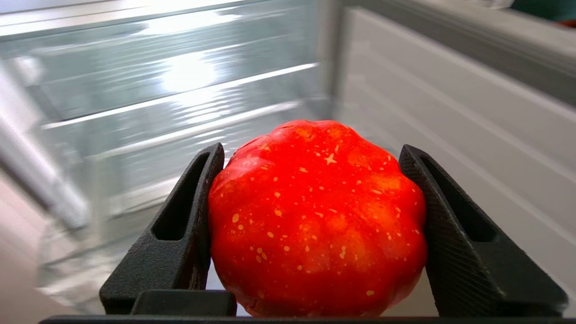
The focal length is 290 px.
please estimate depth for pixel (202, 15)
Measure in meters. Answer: 0.43
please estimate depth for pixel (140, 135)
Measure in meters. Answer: 0.54
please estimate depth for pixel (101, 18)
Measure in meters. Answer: 0.37
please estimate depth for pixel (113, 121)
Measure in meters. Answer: 0.49
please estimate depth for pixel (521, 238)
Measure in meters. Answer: 0.31
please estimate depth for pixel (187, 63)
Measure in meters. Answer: 0.49
